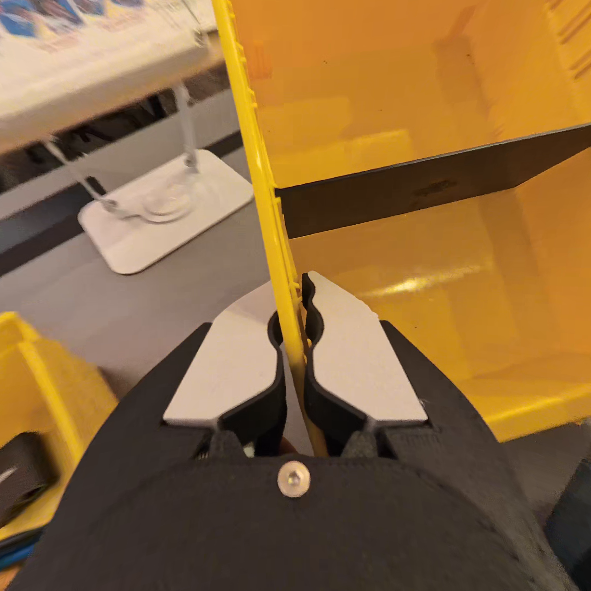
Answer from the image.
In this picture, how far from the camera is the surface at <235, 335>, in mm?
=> 88
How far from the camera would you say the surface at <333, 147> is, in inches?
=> 7.7
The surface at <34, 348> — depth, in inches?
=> 7.4
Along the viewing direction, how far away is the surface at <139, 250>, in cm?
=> 35.4
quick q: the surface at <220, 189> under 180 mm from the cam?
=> No
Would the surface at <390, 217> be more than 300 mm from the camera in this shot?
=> No
